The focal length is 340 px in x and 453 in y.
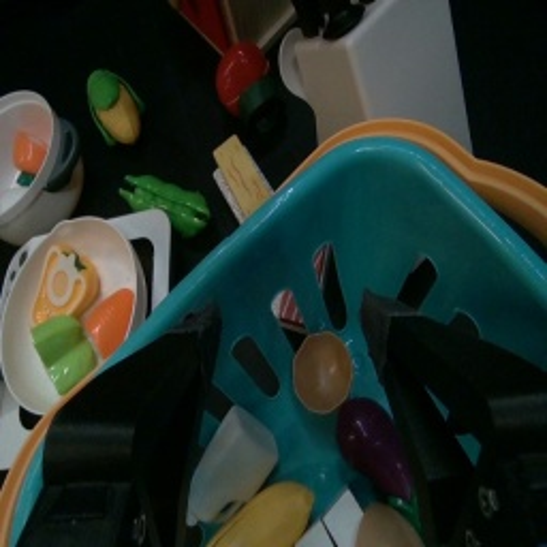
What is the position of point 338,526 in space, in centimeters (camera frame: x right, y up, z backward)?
(3.8, -10.8, -19.6)

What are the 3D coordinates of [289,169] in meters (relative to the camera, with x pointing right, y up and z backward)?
(0.015, 0.080, -0.322)

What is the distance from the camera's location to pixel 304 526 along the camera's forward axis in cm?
20.6

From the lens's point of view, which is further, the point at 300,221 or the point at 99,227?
the point at 99,227

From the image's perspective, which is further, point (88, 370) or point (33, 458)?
point (88, 370)

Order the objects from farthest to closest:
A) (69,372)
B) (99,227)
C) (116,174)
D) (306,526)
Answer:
(116,174), (99,227), (69,372), (306,526)

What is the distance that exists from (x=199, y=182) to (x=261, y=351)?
171 mm

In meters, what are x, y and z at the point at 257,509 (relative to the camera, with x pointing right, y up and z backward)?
(-0.010, -0.109, -0.212)

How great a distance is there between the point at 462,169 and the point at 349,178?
53mm

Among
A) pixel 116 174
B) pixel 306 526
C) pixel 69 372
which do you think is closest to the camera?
pixel 306 526

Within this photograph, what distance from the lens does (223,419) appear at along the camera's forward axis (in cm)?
23.2

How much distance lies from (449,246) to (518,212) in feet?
0.099

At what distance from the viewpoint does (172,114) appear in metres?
0.375

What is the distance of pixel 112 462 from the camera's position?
0.230 feet

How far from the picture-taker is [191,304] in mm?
162

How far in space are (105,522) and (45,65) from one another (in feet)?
1.775

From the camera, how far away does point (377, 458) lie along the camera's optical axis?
206 millimetres

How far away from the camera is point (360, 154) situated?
0.553ft

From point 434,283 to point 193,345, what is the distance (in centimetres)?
14.4

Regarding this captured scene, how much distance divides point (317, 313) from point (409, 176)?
0.100 metres

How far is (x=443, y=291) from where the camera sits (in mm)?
188

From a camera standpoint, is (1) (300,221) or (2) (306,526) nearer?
(1) (300,221)

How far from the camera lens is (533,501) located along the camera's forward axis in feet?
0.215
